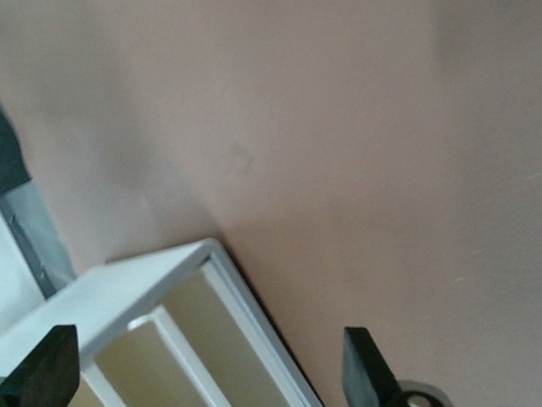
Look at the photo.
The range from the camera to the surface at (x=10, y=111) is 0.640 m.
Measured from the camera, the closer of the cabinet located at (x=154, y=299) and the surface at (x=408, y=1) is the surface at (x=408, y=1).
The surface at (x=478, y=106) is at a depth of 0.227 m.
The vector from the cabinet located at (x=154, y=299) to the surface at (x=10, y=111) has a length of 0.440 m.
